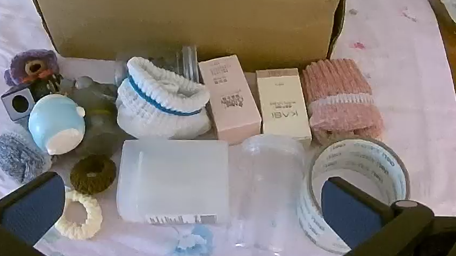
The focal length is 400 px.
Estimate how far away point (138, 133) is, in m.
0.324
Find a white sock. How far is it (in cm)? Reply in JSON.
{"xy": [163, 104], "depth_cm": 30.3}
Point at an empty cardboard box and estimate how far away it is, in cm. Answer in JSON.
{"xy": [192, 7], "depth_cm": 34.8}
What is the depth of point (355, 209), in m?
0.103
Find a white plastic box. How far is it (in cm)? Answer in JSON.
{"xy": [173, 182], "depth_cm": 29.9}
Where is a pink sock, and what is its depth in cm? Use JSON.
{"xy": [342, 101], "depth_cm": 33.7}
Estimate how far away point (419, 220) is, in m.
0.078
